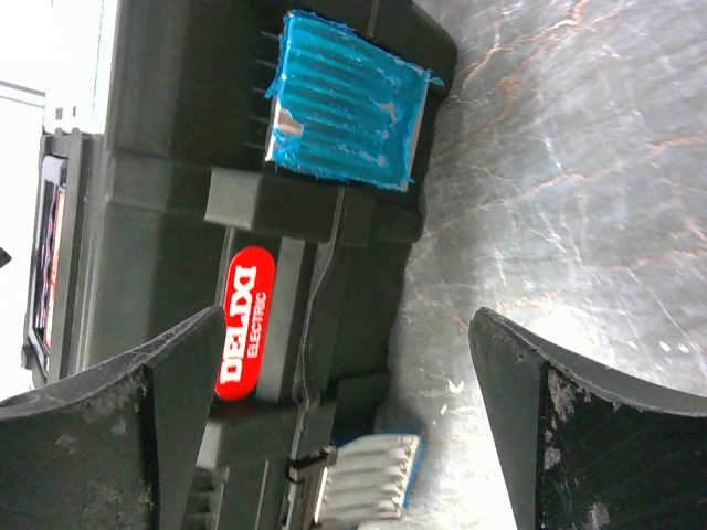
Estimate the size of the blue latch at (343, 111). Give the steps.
Real size ~ 6.7 cm
Endpoints: (324, 178), (365, 41)
Size in pixels = sqrt((365 - 324)**2 + (178 - 41)**2) = 143 px
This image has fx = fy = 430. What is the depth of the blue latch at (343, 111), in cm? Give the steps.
Depth = focal length * real size / size in pixels = 430 * 6.7 / 143 = 20.1 cm
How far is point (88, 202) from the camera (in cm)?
18.7
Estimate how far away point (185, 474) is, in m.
0.115
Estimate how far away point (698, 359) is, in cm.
19.8
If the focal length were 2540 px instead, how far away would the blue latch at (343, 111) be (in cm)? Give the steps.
Depth = focal length * real size / size in pixels = 2540 * 6.7 / 143 = 119.0 cm
